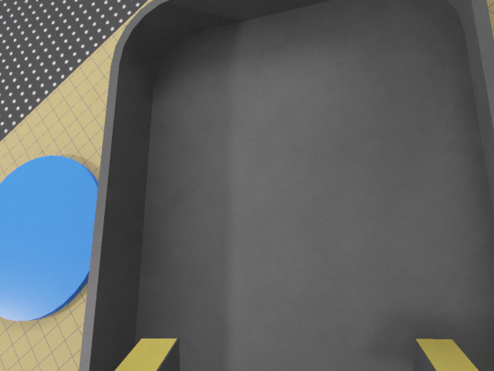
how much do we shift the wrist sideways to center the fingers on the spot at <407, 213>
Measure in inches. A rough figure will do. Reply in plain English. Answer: For the spot at <407, 213>: 2 in right.
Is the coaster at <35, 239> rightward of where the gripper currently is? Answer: no
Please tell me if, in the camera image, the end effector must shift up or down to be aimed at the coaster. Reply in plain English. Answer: Up, in the image.
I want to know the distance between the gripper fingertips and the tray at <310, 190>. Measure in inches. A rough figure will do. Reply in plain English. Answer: Roughly 3 in.
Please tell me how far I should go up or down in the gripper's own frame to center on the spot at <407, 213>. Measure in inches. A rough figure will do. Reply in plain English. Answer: Nudge it 2 in up.
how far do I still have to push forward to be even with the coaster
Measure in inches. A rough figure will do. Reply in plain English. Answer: It's 4 in.
